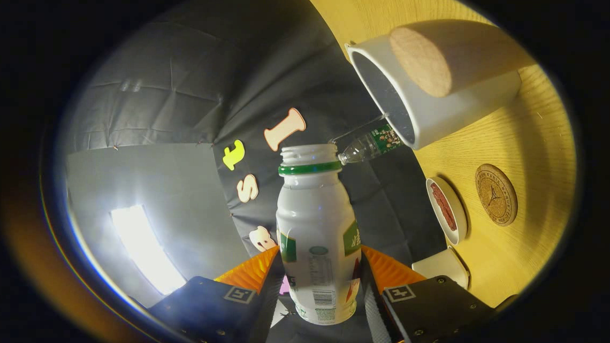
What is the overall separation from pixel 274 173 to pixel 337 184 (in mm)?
969

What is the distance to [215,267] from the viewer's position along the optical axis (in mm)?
1211

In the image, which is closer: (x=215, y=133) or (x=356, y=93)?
(x=356, y=93)

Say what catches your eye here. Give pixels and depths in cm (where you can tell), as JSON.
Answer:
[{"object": "round cork coaster", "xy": [496, 195]}, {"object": "white cup", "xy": [442, 111]}, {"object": "wooden table", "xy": [538, 138]}, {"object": "clear plastic bottle", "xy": [369, 144]}, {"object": "white juice bottle", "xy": [315, 213], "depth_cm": 8.9}]

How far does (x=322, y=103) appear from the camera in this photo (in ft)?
2.858

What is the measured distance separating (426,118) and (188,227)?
1.684 m

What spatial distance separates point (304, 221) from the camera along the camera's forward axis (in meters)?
0.090

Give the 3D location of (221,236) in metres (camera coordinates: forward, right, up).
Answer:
(1.369, -0.774, -0.663)

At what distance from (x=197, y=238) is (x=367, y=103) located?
66.93 inches

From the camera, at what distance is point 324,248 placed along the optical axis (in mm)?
88

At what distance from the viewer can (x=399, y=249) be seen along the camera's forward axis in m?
0.612

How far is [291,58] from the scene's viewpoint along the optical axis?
784mm

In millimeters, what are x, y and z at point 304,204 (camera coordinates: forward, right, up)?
(92, 0, -20)

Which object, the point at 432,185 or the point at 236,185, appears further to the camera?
the point at 236,185

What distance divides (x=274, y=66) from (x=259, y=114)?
0.378 metres

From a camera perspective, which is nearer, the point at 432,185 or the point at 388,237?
the point at 432,185

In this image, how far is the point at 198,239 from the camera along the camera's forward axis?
122.8 cm

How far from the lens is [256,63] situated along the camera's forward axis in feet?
2.705
